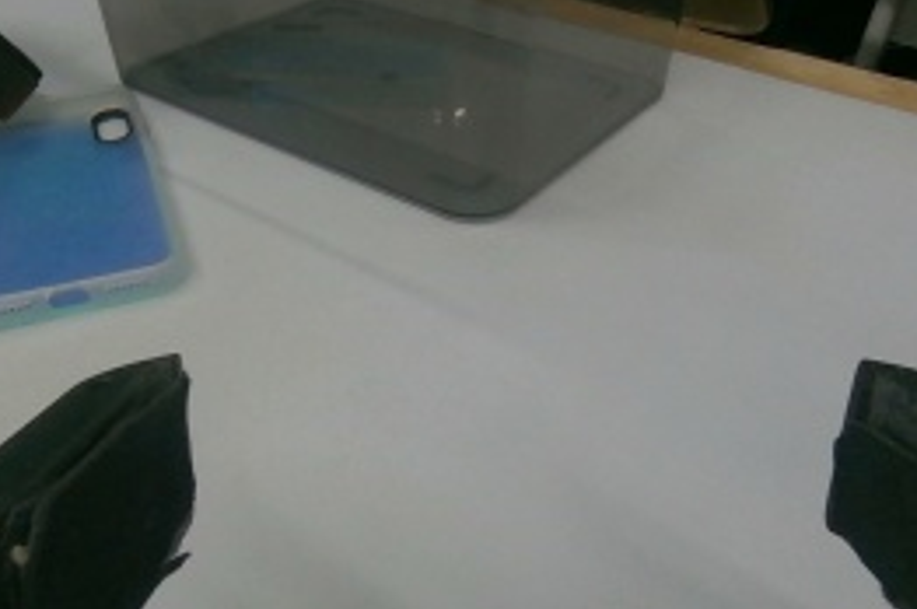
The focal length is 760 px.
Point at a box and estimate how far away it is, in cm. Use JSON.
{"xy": [432, 61], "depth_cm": 24.4}
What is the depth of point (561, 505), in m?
0.188
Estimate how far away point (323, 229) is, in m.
0.276
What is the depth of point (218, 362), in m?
0.225
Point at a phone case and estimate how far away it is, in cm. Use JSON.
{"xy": [61, 225], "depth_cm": 27.6}
